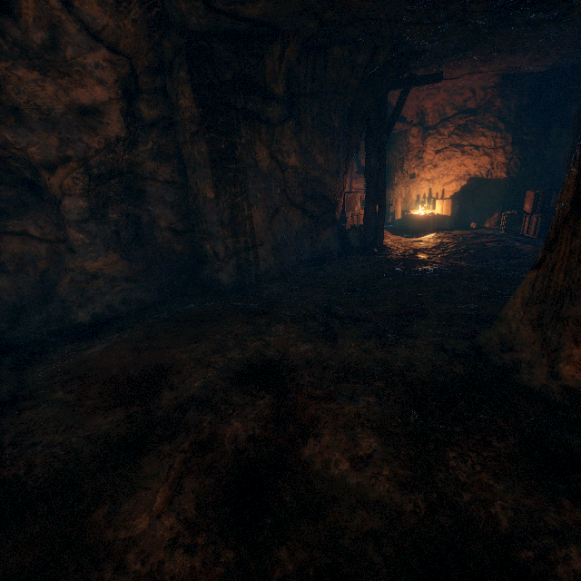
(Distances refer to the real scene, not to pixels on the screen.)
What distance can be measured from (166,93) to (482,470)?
7.07m

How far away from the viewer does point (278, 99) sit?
228 inches

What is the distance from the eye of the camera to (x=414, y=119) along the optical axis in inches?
432

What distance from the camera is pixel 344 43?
18.5ft

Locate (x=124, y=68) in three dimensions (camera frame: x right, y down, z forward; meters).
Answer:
(-2.75, -3.68, 4.82)

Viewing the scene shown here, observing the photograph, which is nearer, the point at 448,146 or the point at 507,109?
the point at 507,109

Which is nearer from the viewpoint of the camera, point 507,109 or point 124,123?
point 124,123

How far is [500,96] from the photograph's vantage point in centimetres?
886

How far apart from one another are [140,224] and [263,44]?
13.6 feet

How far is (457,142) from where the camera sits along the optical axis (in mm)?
10492

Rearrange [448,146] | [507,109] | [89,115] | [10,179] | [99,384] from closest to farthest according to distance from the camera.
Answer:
1. [99,384]
2. [89,115]
3. [10,179]
4. [507,109]
5. [448,146]

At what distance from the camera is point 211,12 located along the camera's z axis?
14.1 feet

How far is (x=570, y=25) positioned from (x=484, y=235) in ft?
15.8

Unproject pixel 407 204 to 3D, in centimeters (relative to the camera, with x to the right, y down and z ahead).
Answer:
(517, -380, 1288)

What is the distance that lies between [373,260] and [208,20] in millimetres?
5436

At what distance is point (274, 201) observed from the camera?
6.53m

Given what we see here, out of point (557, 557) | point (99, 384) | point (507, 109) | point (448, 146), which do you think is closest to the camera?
point (557, 557)

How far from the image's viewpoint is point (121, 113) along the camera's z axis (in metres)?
5.15

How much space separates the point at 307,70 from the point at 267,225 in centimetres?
329

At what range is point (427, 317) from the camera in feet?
14.3

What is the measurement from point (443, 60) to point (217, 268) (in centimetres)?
723

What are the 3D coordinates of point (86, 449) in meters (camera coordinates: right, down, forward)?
(-1.73, 1.35, 2.46)

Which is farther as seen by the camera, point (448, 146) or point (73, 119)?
point (448, 146)
